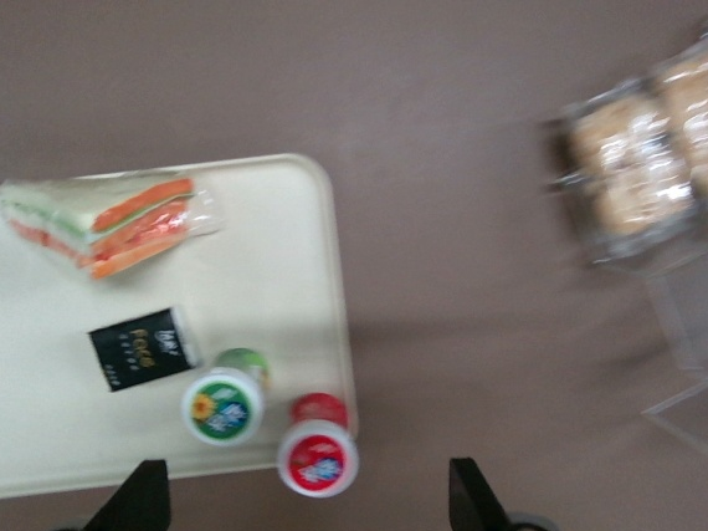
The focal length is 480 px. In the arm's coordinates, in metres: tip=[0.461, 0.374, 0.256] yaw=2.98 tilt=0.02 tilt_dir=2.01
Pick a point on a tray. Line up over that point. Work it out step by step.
Tray: at (32, 422)
Spot straight below the gripper: (330, 317)
Error right in the image ≈ -0.267 m
Error up in the image ≈ -0.088 m
Image right, in the arm's axes = (cos(yaw), sin(yaw)) = (cos(2.98), sin(2.98)) = (-0.987, 0.161)
Image up, in the arm's axes = (-sin(yaw), cos(yaw)) = (-0.161, -0.987)
Move = error right × image right + error up × image up = -0.267 × (-0.987, 0.161) + (-0.088) × (-0.161, -0.987) = (0.278, 0.044) m
New position = tip + move = (0.461, 0.374) + (0.278, 0.044) = (0.739, 0.418) m
Length of the move = √(0.278² + 0.044²) = 0.281 m
Lined up already (within 0.02 m)? 0.281 ≥ 0.02, so no
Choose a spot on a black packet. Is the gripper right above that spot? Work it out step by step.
Black packet: at (143, 348)
Spot straight below the gripper: (330, 317)
Error right in the image ≈ -0.151 m
Error up in the image ≈ -0.017 m
Image right, in the arm's axes = (cos(yaw), sin(yaw)) = (cos(2.98), sin(2.98)) = (-0.987, 0.161)
Image up, in the arm's axes = (-sin(yaw), cos(yaw)) = (-0.161, -0.987)
Move = error right × image right + error up × image up = -0.151 × (-0.987, 0.161) + (-0.017) × (-0.161, -0.987) = (0.152, -0.008) m
New position = tip + move = (0.461, 0.374) + (0.152, -0.008) = (0.613, 0.366) m
Length of the move = √(0.152² + (-0.008)²) = 0.152 m
Lined up (within 0.02 m)? 0.152 ≥ 0.02, so no
